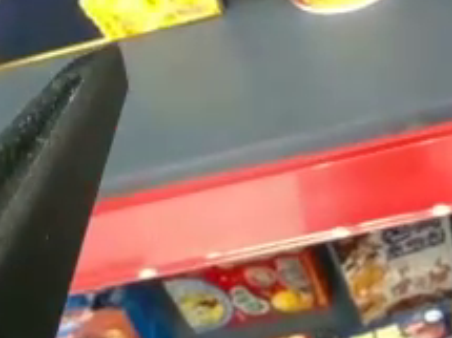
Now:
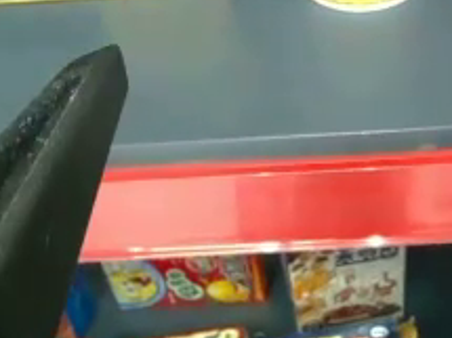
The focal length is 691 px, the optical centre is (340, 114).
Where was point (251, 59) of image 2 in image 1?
[249, 74]
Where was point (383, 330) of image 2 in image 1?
[437, 313]
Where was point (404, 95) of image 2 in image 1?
[392, 81]
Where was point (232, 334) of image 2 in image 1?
out of view
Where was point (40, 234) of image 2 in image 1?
on the gripper
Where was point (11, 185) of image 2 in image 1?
on the gripper
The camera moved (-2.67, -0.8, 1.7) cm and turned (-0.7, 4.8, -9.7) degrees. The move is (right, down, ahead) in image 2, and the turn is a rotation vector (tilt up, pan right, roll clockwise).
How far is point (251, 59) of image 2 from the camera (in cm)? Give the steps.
Same point in image 1: (249, 74)
Lens distortion: small
Without the rotation = (249, 74) rotated by (0.7, -4.8, 9.7) degrees = (198, 45)
Parallax in x = 198 − 251 = -53 px
Pixels from centre = 198 − 340 = -142 px
Depth = (focal length × move right − pixels from centre × move ahead) / parallax = (691 × (-2.67) − (-142) × 1.7) / (-53) = (-1844.97 − (-241.4)) / (-53) = -1603.57 / (-53) = 30.3 cm
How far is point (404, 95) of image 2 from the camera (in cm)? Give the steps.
Same point in image 1: (392, 81)
Lens distortion: small
Without the rotation = (392, 81) rotated by (0.7, -4.8, 9.7) degrees = (340, 77)
Parallax in x = 340 − 404 = -64 px
Pixels from centre = 340 − 340 = 0 px
Depth = (focal length × move right − pixels from centre × move ahead) / parallax = (691 × (-2.67) − 0 × 1.7) / (-64) = (-1844.97 − 0) / (-64) = -1844.97 / (-64) = 28.8 cm
